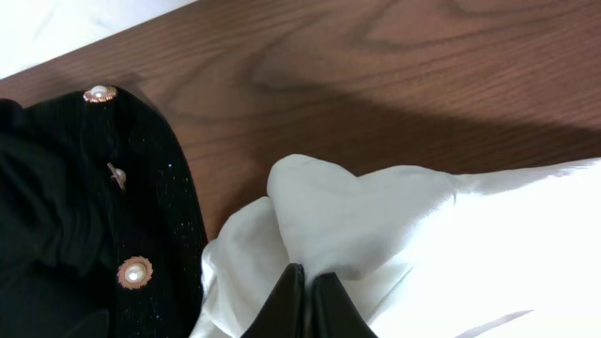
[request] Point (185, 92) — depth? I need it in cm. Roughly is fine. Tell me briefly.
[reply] Estimated at 29 centimeters.
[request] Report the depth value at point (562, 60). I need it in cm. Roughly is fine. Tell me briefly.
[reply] Looks like 26 centimeters.
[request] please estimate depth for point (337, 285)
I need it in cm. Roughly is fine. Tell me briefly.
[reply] Depth: 7 centimeters.
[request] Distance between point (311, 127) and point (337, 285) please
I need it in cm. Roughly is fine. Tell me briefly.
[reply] About 21 centimeters.
